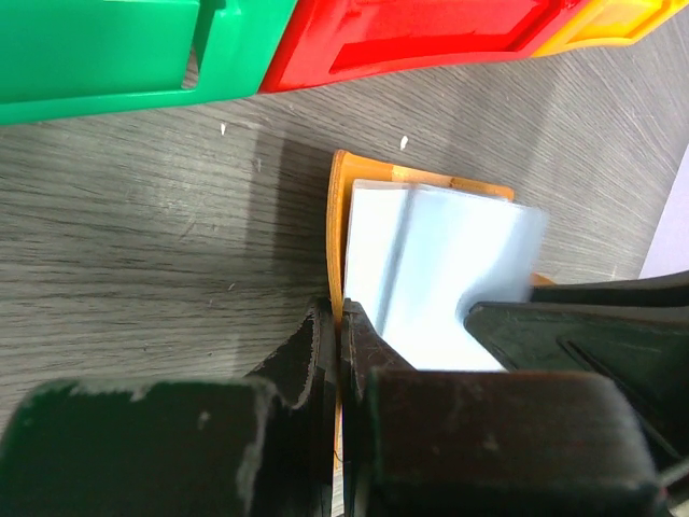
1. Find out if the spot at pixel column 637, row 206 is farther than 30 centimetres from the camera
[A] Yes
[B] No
A
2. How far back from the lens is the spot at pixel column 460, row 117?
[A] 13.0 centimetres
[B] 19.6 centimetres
B
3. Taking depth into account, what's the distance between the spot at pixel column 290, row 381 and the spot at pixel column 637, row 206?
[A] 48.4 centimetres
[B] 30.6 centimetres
A
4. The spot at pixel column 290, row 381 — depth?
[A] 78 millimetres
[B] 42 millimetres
A
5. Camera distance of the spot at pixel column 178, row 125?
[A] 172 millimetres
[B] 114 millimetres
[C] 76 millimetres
B
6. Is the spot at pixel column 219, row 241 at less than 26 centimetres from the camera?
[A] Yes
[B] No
A
